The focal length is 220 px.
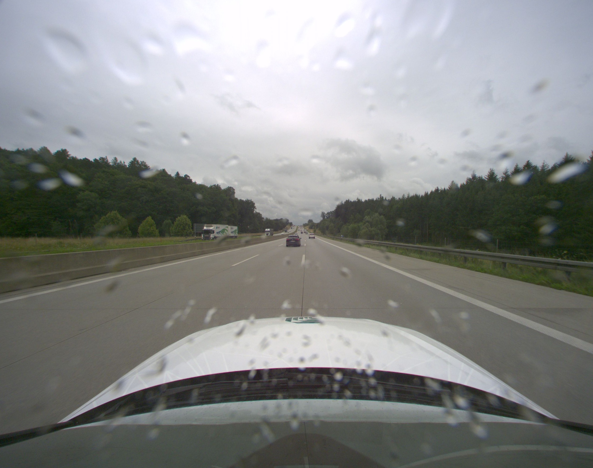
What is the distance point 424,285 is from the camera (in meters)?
6.34

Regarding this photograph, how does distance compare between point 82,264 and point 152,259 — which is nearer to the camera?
point 82,264

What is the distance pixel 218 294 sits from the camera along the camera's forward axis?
5.71 meters

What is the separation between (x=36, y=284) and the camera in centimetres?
705

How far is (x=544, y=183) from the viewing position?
218ft

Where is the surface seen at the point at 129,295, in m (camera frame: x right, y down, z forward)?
(-4.42, 1.61, 5.73)

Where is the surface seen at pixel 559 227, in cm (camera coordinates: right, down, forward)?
(6763, -144, 5792)

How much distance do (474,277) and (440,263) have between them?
3.64m

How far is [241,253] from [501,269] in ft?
51.5

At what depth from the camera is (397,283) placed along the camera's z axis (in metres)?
6.66

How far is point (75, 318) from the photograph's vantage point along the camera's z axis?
4128mm

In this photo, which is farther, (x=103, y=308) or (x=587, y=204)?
(x=587, y=204)

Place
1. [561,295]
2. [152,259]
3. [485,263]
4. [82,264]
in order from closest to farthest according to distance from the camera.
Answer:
1. [561,295]
2. [82,264]
3. [485,263]
4. [152,259]

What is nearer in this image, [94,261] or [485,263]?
[94,261]

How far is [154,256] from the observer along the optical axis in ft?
41.5

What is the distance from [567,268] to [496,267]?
2389mm

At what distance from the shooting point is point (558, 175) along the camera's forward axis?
247 ft

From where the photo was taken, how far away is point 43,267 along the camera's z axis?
7.35 meters

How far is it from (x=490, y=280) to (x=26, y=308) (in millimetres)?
11802

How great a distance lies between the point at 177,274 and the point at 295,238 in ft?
55.4

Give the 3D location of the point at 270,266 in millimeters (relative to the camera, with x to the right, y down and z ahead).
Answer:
(-1476, 1604, 10740)

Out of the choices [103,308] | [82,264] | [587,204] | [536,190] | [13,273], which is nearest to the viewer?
[103,308]

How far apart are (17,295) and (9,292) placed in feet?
3.43
